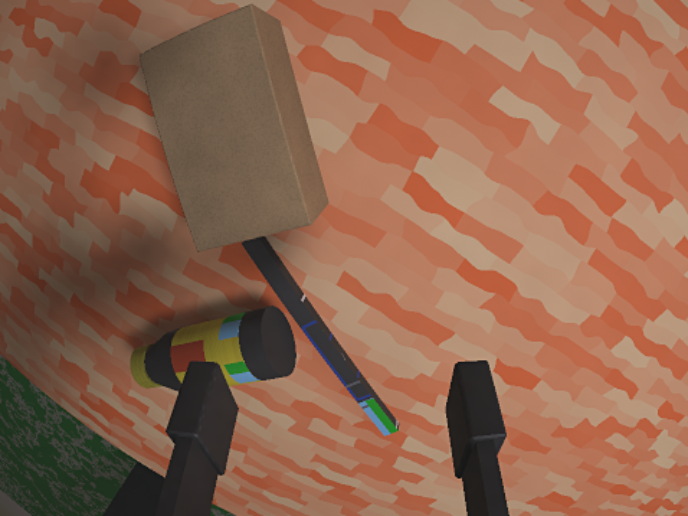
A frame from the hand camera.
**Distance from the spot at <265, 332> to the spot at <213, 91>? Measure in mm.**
127

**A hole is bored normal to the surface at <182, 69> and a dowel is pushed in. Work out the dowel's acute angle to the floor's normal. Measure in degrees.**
0

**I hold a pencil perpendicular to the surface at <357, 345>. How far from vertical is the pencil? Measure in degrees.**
0

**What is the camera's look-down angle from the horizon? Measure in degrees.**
67

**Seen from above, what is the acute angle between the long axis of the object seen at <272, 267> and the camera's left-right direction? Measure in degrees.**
58

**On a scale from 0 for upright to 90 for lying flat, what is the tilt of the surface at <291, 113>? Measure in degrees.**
0

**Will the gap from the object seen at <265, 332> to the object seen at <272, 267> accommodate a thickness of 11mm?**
no

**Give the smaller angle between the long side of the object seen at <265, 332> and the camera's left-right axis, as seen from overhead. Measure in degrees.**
19

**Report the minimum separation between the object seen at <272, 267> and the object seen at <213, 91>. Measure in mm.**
6

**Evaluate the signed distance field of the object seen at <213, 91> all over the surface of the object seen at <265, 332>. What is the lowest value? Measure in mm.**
47

